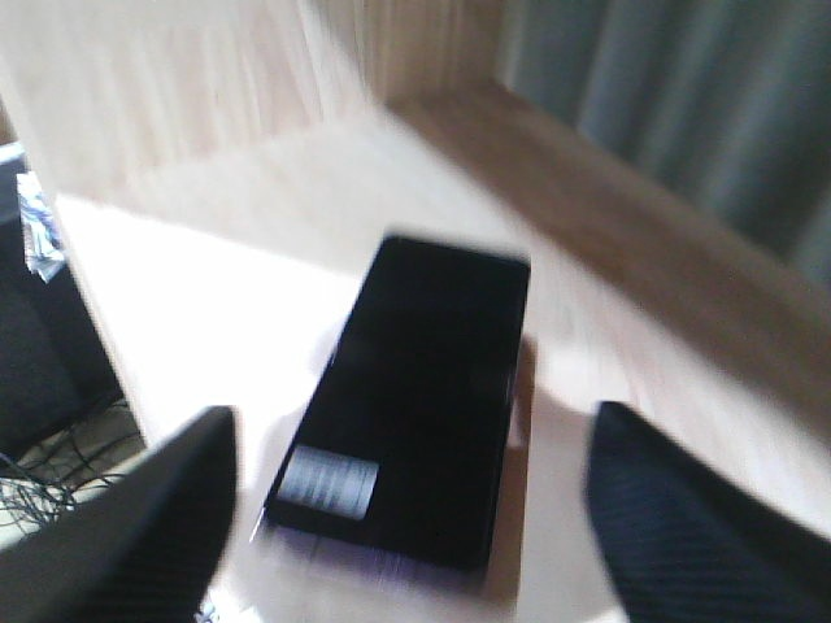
What's the actual width across the phone?
1: 7.6 cm
2: 4.9 cm
Answer: 1
Let me know the depth of the phone.
1: 25.4 cm
2: 44.4 cm
Answer: 1
